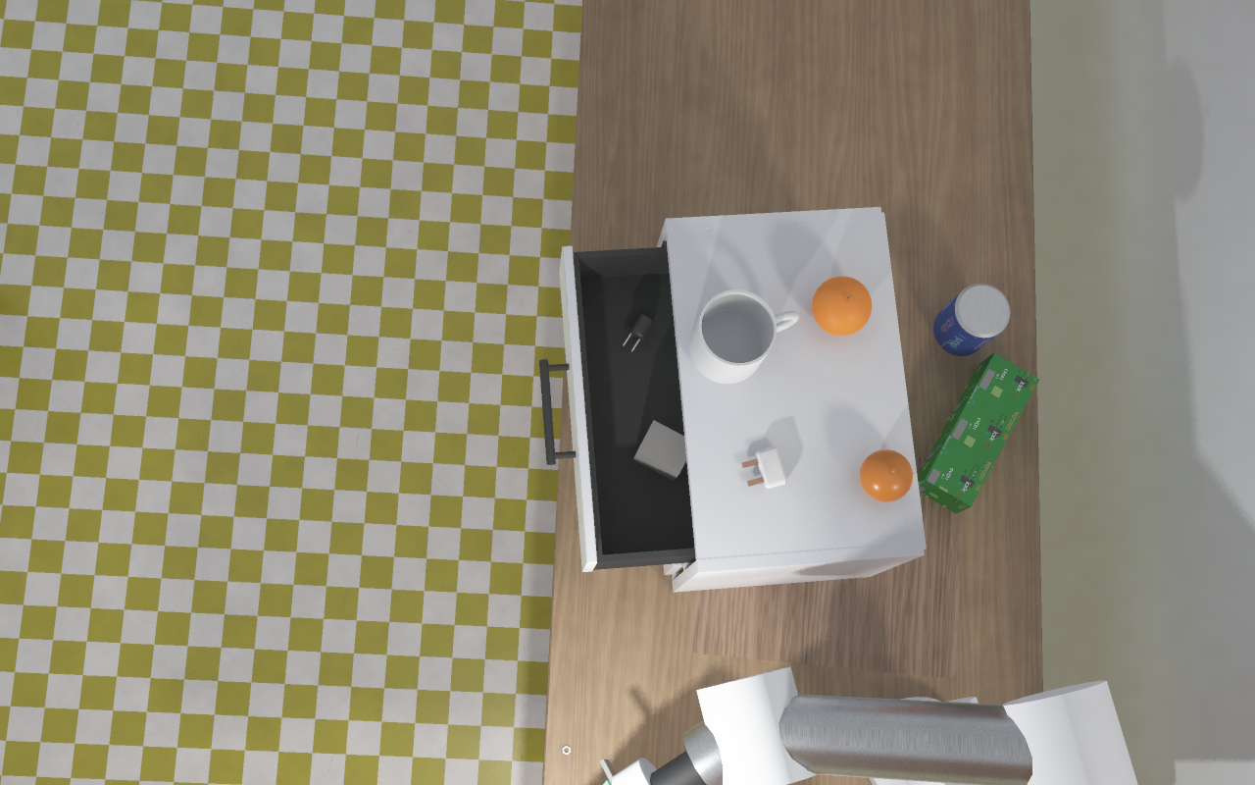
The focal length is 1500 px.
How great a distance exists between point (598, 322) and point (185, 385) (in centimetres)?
104.7

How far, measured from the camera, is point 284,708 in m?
2.524

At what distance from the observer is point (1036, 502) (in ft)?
6.660

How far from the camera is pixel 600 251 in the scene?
5.963 feet

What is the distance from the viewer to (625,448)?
73.04 inches

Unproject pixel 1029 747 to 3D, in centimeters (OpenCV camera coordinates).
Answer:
(40.5, 35.7, 151.5)

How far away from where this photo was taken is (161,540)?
2.568 metres

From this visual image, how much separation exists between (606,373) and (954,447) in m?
0.473

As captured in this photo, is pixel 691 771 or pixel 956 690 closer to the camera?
pixel 691 771

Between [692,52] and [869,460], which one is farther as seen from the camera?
[692,52]

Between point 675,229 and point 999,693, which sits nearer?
point 675,229

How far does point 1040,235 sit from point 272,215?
1.348 metres

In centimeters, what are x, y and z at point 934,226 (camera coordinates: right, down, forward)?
(43.0, -23.3, 210.4)

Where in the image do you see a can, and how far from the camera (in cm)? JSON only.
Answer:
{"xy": [972, 320], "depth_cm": 196.2}

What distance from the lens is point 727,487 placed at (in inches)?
68.13

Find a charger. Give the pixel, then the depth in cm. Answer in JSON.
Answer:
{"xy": [768, 468], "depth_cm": 172.5}

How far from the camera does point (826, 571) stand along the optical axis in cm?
184.4

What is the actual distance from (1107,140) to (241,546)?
155.7 cm

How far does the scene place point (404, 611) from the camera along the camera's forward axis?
101.34 inches
